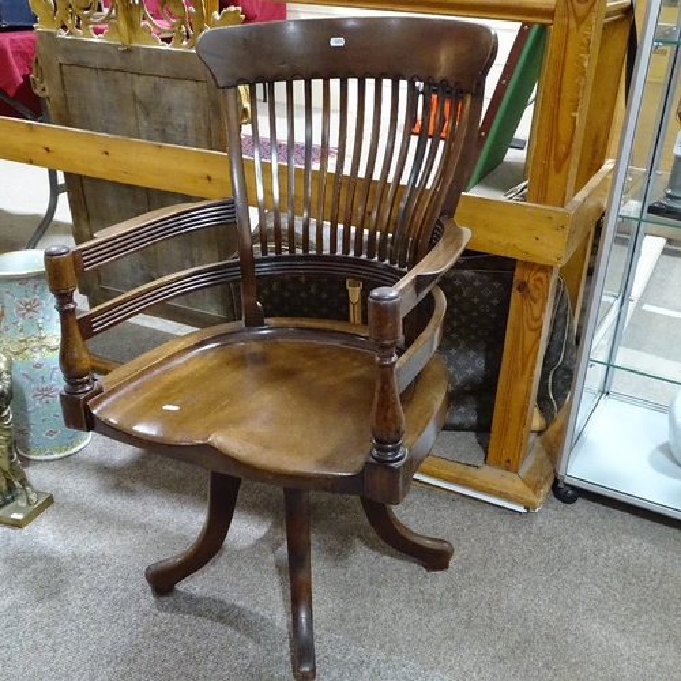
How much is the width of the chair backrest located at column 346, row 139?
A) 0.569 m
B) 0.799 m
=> A)
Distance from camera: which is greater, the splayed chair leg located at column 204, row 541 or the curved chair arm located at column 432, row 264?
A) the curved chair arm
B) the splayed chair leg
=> B)
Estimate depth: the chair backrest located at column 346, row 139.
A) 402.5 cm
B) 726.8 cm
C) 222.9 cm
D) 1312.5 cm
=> C)
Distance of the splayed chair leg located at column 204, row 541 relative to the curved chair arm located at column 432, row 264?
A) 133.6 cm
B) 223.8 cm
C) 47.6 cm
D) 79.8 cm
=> D)
